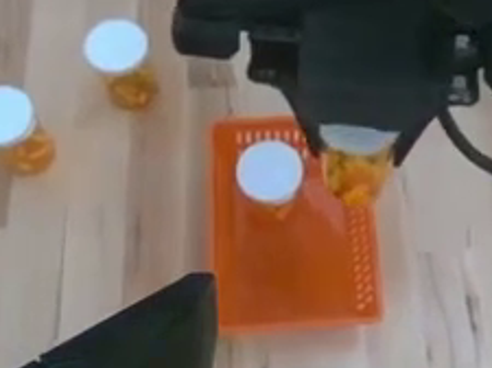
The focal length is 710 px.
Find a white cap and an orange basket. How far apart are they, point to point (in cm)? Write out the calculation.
White cap: pixel (270, 161), depth ≈ 48.9 cm
Orange basket: pixel (294, 261), depth ≈ 53.1 cm
Difference in the image plane ≈ 7.5 cm
Depth difference = 53.1 - 48.9 = 4.2 cm
Total distance = √(difference in the image plane² + depth difference²) = √(7.5² + 4.2²) = 8.6 cm
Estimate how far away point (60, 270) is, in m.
0.517
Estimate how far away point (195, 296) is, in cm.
9.6
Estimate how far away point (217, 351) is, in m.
0.504
